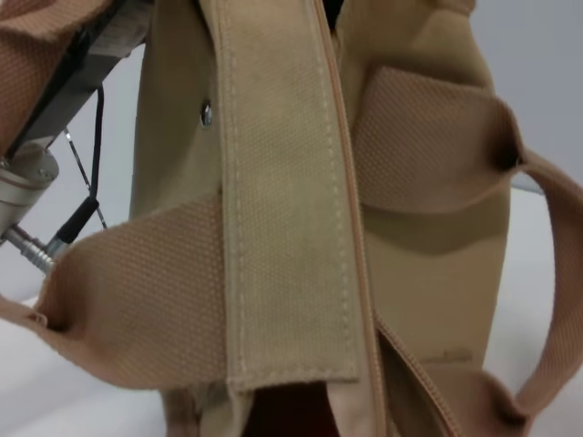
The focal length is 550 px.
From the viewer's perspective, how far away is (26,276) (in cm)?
67.9

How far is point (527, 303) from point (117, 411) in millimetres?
370

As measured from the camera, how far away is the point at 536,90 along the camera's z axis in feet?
1.826

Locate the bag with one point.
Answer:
[274,228]

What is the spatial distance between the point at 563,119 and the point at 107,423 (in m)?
0.500

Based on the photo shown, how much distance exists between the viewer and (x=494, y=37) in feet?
1.858

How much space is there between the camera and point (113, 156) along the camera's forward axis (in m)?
0.667

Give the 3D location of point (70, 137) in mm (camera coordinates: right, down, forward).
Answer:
(-258, -93, 633)

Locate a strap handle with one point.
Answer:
(138, 301)

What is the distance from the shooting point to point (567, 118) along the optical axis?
547 mm

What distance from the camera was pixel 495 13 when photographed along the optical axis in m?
0.555

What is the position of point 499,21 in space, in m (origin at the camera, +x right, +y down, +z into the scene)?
(0.200, -0.197, 0.553)

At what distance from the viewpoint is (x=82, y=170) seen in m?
0.632

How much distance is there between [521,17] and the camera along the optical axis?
53.1 centimetres
